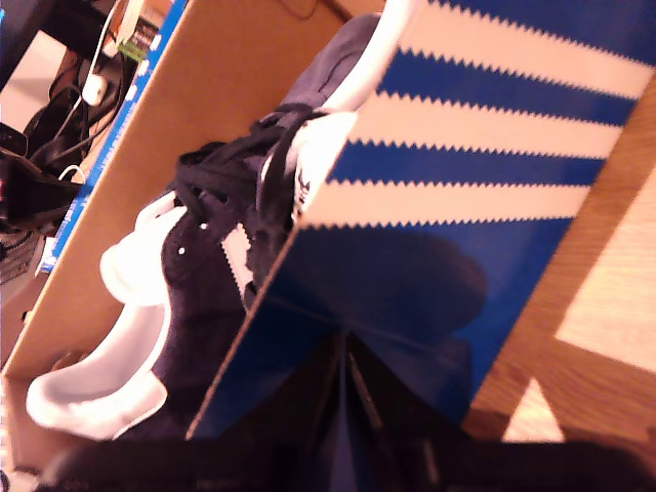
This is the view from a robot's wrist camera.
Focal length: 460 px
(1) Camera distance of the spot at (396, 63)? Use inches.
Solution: Roughly 4.1 in.
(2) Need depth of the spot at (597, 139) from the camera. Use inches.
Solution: I'd say 6.8 in.
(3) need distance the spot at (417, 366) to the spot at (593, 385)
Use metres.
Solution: Straight line: 0.063 m.
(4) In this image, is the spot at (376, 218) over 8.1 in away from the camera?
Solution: no
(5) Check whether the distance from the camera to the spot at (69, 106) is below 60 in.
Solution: yes
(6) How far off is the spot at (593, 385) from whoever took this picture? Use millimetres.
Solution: Approximately 162 mm.
